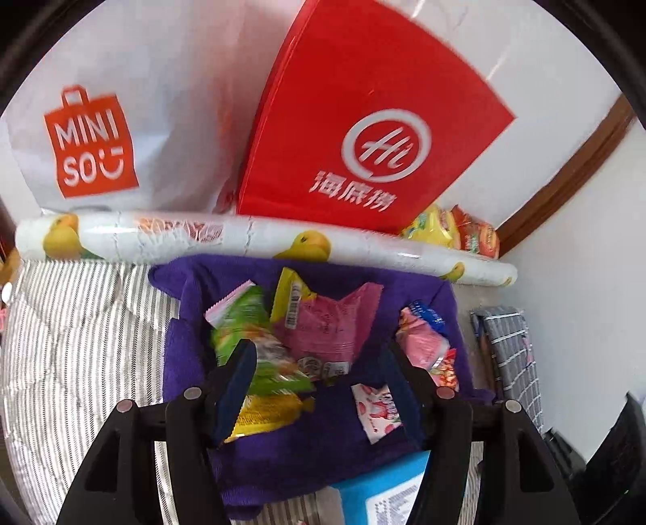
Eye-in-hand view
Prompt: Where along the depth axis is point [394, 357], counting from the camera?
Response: 9.8 centimeters

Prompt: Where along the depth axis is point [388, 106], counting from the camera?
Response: 15.9 centimeters

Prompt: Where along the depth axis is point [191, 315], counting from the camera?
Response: 17.7 centimeters

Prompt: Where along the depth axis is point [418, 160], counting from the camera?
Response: 21.4 centimeters

